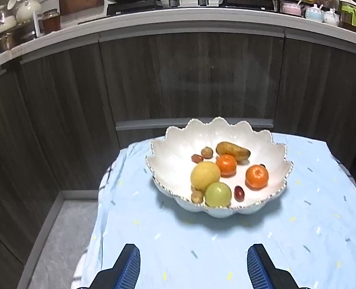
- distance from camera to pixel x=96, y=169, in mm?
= 994
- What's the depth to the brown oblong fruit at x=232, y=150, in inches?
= 19.3
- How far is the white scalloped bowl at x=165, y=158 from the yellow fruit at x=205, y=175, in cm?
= 11.3
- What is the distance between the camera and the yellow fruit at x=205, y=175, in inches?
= 16.6
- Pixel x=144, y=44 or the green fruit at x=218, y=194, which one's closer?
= green fruit at x=218, y=194
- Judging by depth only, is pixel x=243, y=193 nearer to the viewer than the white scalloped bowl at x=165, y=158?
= yes
